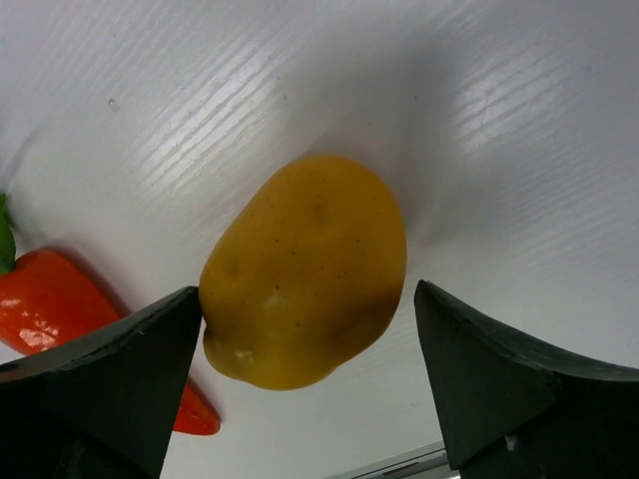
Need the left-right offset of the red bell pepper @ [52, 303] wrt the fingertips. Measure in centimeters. 11.5 centimeters to the left
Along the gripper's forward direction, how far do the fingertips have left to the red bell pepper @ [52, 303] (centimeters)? about 1.0 centimeters
